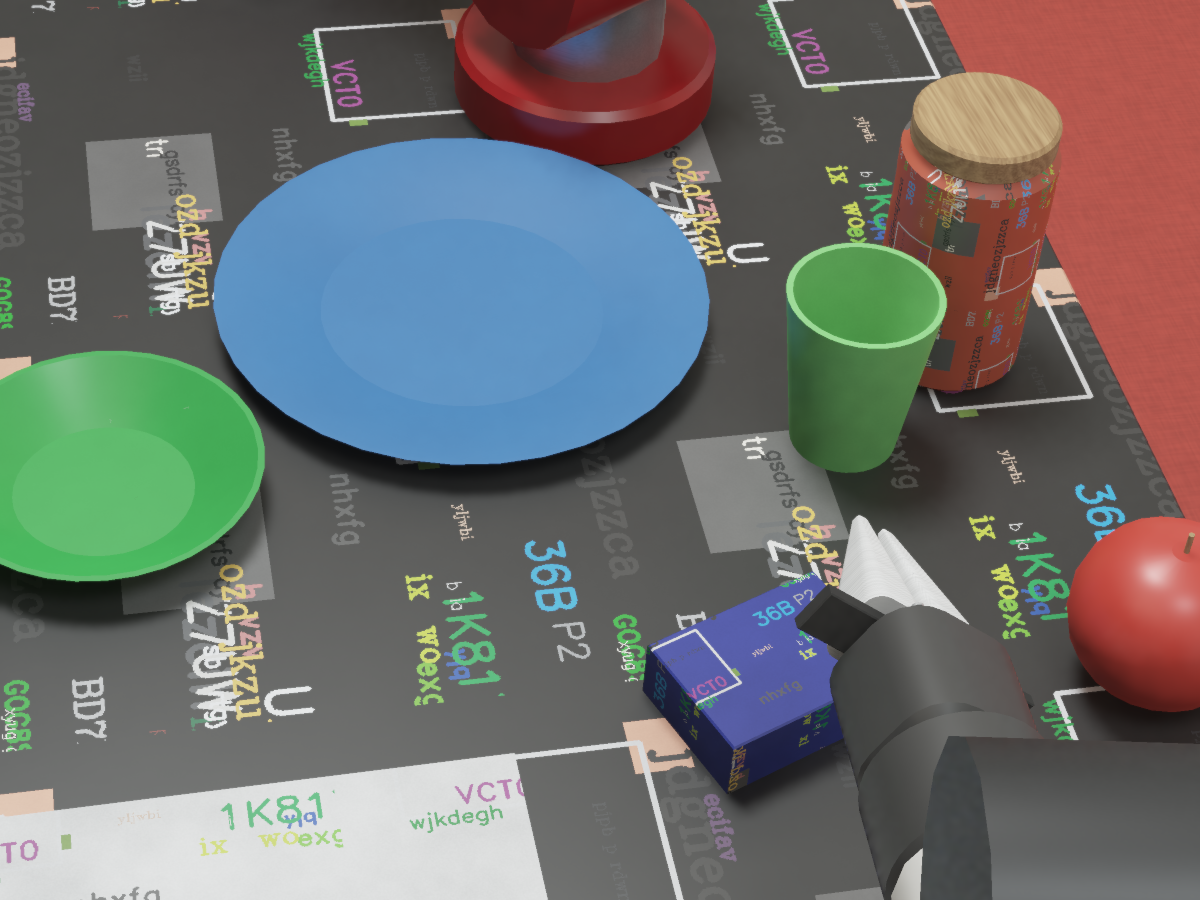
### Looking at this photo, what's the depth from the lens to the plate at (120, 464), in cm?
113.7 cm

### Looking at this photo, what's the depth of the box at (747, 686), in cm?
103.0 cm

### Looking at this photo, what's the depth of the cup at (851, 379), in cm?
111.4 cm

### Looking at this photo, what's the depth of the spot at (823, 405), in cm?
113.4 cm

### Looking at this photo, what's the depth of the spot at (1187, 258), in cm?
224.9 cm

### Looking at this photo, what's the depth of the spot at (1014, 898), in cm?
47.0 cm

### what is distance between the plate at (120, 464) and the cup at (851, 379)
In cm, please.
33.1 cm

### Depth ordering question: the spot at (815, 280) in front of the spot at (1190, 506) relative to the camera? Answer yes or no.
Yes

